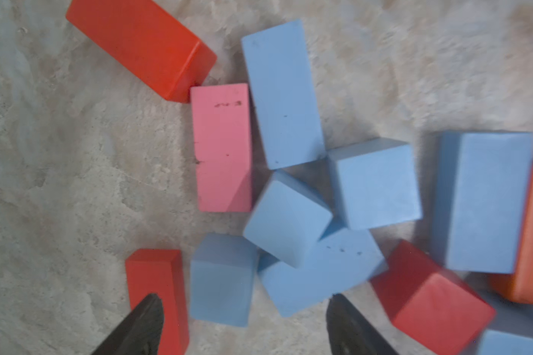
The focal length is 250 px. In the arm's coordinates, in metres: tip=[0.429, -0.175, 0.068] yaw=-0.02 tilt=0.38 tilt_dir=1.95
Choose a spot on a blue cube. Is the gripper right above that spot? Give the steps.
Blue cube: at (221, 279)
Where the gripper would land: (253, 270)
Offset right in the image ≈ -0.015 m
Offset up in the image ≈ -0.005 m
Image right, in the arm's axes = (cos(yaw), sin(yaw)) = (cos(-0.02), sin(-0.02)) = (1.000, -0.020)
Image up, in the arm's axes = (-sin(yaw), cos(yaw)) = (0.020, 1.000)
Move = offset right · image right + offset up · image up = -0.015 · (1.000, -0.020) + (-0.005) · (0.020, 1.000) = (-0.015, -0.005) m
Goal = tip + move = (0.429, -0.175) + (-0.015, -0.005) = (0.414, -0.180) m
Distance to move = √((-0.015)² + (-0.005)²) = 0.016 m
Lined up (within 0.02 m)? 0.016 < 0.02, so yes
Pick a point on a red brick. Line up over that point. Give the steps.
Red brick: at (154, 274)
Where the gripper would land: (253, 270)
Offset right in the image ≈ -0.056 m
Offset up in the image ≈ -0.014 m
Image right, in the arm's axes = (cos(yaw), sin(yaw)) = (cos(-0.02), sin(-0.02)) = (1.000, -0.020)
Image up, in the arm's axes = (-sin(yaw), cos(yaw)) = (0.020, 1.000)
Move = offset right · image right + offset up · image up = -0.056 · (1.000, -0.020) + (-0.014) · (0.020, 1.000) = (-0.056, -0.013) m
Goal = tip + move = (0.429, -0.175) + (-0.056, -0.013) = (0.373, -0.188) m
Distance to move = √((-0.056)² + (-0.013)²) = 0.057 m
Lined up before moving (within 0.02 m)? 0.057 ≥ 0.02, so no
